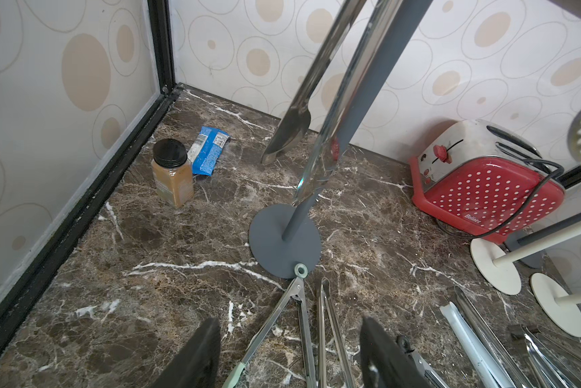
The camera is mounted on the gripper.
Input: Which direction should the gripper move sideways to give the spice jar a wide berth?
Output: right
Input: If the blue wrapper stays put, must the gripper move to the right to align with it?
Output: Nope.
